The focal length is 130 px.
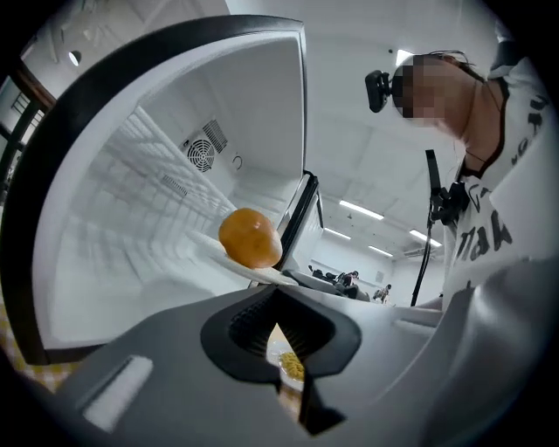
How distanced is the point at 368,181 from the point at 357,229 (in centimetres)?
300.5

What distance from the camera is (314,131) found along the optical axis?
8.432ft

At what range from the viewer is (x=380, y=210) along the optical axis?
3769mm

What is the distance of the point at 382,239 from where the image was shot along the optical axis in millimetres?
5108

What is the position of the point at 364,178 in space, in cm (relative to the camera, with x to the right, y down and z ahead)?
(229.2, -116.8, 305.9)

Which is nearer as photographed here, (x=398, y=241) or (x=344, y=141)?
(x=344, y=141)

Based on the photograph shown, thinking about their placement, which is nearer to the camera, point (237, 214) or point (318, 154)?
point (237, 214)

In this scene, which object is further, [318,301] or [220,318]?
[318,301]

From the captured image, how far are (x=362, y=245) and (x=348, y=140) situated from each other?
17.586ft

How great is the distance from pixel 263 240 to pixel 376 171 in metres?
3.71

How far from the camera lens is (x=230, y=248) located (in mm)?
132

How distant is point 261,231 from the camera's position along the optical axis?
135mm

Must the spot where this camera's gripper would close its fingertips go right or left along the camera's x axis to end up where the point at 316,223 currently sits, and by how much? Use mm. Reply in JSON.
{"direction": "right", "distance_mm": 178}

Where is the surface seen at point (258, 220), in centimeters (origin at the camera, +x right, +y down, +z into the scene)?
(-2.2, -0.2, 13.8)

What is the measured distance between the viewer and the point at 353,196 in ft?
12.82

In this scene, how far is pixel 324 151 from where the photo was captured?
116.32 inches

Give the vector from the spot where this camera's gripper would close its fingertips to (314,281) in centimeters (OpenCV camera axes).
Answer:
(4.6, 3.6, 7.5)

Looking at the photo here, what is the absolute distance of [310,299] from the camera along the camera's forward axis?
8.1cm

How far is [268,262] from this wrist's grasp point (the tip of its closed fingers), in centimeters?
4.1

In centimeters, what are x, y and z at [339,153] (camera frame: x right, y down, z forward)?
(146.3, -166.8, 280.3)

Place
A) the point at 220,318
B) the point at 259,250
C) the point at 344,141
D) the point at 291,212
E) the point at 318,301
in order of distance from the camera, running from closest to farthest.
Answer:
the point at 220,318
the point at 318,301
the point at 259,250
the point at 291,212
the point at 344,141

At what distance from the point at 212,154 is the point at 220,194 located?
0.700 ft

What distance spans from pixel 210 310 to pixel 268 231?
0.09 metres

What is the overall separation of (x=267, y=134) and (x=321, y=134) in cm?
302.1

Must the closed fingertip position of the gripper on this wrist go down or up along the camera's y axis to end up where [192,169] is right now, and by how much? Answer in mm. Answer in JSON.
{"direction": "up", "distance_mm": 110}

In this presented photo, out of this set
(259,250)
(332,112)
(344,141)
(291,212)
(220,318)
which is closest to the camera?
(220,318)

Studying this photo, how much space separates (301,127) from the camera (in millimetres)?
255
